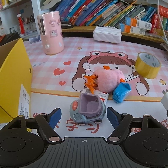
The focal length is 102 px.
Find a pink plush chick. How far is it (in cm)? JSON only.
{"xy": [108, 80], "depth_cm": 19.4}
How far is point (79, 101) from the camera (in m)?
0.15
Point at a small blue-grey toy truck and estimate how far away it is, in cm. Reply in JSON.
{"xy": [87, 110], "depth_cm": 15.3}
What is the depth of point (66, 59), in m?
0.33
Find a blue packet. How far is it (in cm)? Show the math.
Pixel: (121, 92)
Opposite edges: (115, 102), (126, 82)
Apparent size = sqrt((126 - 115)^2 + (102 - 82)^2) = 23 px
Actual size ≈ 4.6 cm
Depth = focal length * actual size / apparent size = 102 * 4.6 / 23 = 20.4 cm
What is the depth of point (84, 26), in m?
0.51
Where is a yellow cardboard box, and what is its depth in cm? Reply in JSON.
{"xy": [14, 77], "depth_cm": 15.6}
